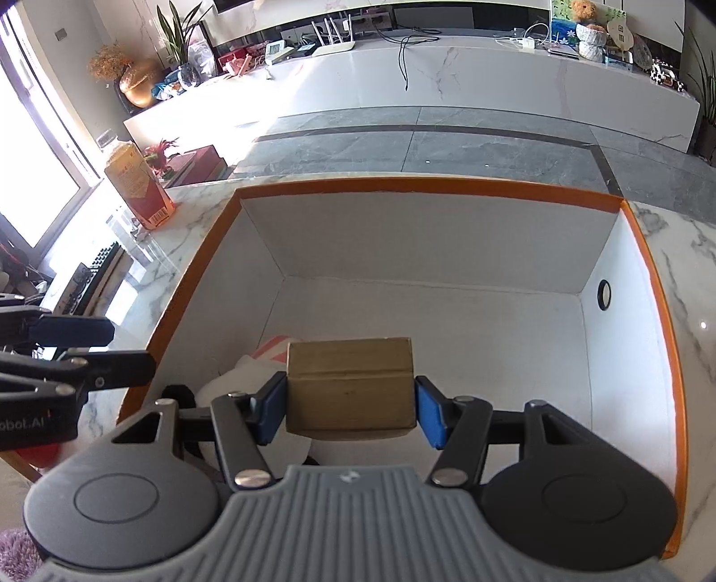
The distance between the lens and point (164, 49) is 1.45 m.
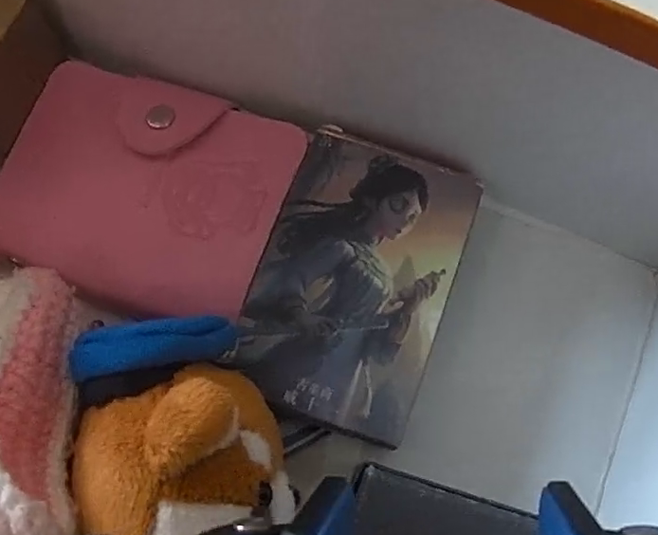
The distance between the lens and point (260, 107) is 0.23 m.
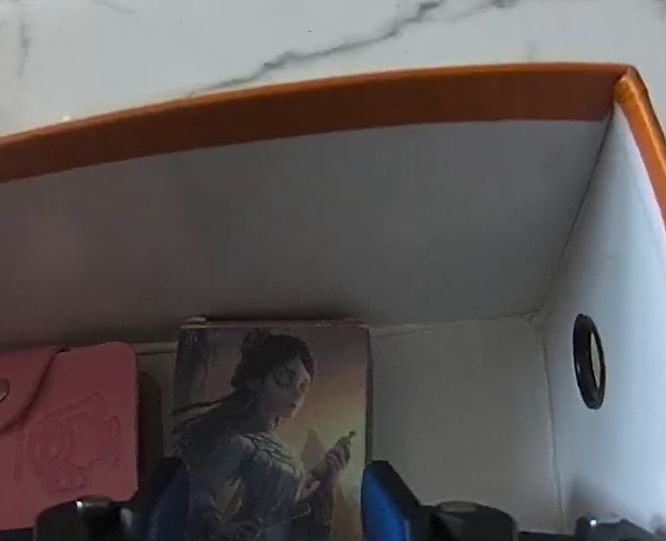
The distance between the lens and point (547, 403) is 0.19 m.
